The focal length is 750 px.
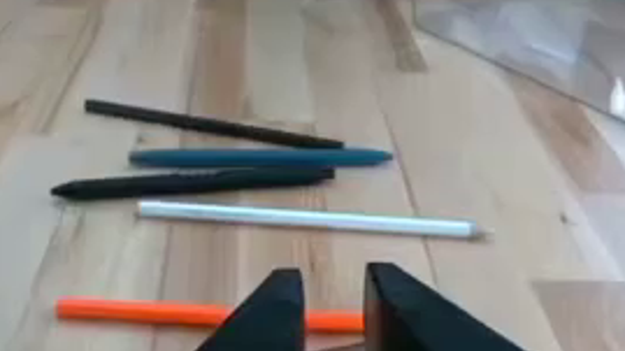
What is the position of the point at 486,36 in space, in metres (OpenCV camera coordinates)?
(0.128, -0.103, 0.566)

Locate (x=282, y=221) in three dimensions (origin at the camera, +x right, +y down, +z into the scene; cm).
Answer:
(-1.6, 2.3, 37.0)

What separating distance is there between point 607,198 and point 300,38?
0.26 metres

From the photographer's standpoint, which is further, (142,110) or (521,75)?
(521,75)

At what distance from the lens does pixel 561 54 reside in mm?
519

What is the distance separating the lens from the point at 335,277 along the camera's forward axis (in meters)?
0.34

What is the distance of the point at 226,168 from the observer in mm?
410

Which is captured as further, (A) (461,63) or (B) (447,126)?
(A) (461,63)

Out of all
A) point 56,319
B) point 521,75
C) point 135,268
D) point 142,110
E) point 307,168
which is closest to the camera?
point 56,319

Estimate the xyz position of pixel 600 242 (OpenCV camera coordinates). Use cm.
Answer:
(14.1, 3.3, 38.0)

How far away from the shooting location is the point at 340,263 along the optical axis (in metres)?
0.35

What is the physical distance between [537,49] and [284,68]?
176mm

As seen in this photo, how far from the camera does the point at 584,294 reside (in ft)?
1.13

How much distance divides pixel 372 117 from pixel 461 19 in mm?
152

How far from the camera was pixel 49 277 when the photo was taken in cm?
32.3

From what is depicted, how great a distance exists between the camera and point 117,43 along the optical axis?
553 millimetres

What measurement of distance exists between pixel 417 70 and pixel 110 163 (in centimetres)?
24.0

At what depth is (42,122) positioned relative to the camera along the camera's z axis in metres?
0.44

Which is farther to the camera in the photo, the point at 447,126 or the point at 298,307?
the point at 447,126

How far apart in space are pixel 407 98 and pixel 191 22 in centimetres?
19.8

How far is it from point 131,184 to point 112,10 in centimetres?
27.9

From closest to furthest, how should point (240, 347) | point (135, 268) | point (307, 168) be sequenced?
point (240, 347) → point (135, 268) → point (307, 168)

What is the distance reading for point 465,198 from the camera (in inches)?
15.91
